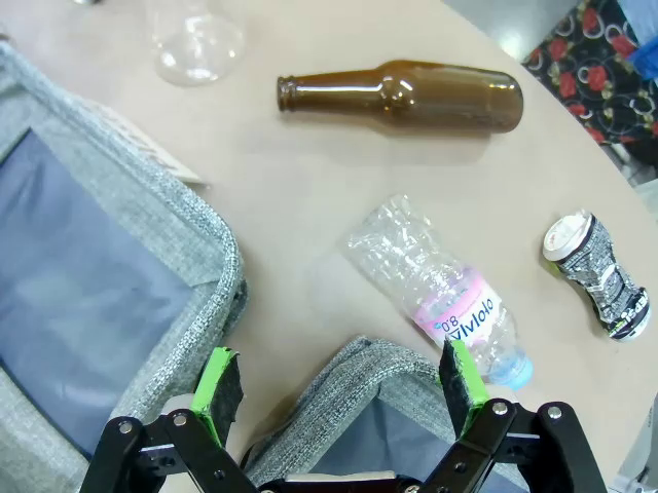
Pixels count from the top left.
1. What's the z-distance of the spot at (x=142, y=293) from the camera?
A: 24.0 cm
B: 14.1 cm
A
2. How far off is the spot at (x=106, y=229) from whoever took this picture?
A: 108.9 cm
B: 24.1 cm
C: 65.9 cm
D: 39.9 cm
B
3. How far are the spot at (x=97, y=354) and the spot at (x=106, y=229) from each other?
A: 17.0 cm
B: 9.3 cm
B
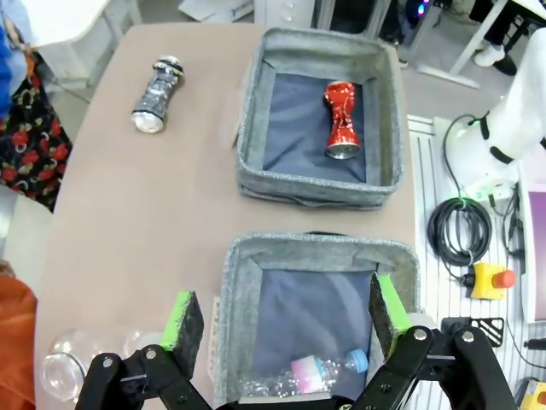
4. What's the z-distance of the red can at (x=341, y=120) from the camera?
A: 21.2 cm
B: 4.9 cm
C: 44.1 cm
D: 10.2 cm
C
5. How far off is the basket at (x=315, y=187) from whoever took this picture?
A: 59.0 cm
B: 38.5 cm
B
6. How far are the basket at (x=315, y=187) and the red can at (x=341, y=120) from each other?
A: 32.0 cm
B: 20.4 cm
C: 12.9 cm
C
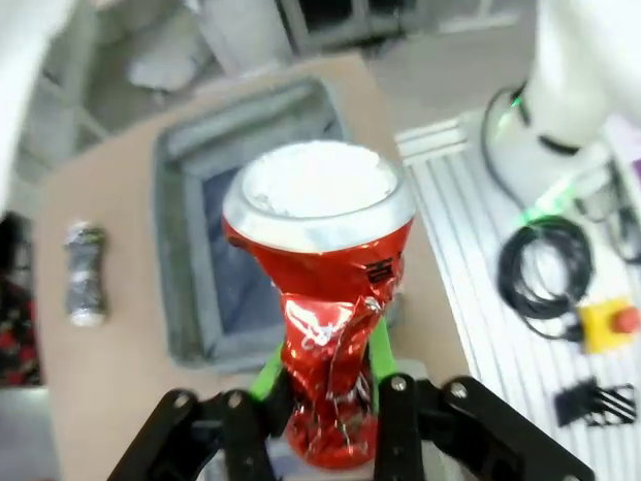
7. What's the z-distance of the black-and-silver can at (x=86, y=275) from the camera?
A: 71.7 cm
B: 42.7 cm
B
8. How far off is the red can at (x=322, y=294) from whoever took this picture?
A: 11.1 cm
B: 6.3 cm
A
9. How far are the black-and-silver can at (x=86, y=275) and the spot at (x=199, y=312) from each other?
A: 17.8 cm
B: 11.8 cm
A
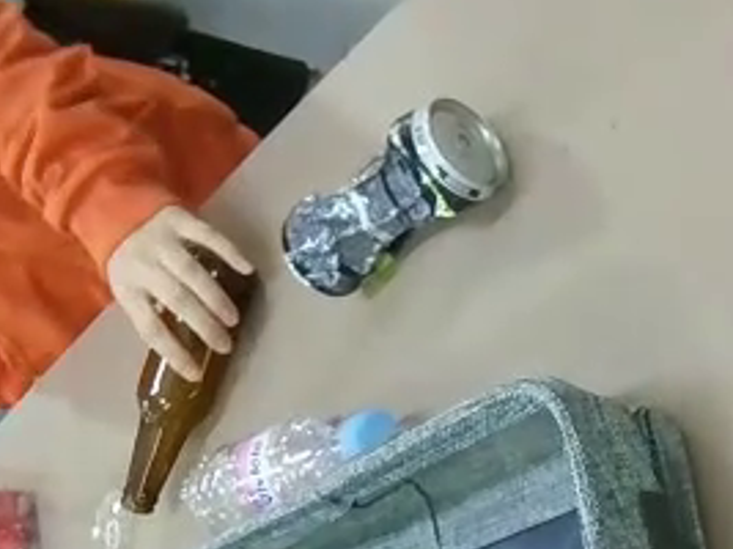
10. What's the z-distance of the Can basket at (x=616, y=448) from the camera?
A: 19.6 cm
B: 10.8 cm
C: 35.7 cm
C
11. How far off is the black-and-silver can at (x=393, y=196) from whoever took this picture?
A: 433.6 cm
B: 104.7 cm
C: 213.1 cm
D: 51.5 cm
D
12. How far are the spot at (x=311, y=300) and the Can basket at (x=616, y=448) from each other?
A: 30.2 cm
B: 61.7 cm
A
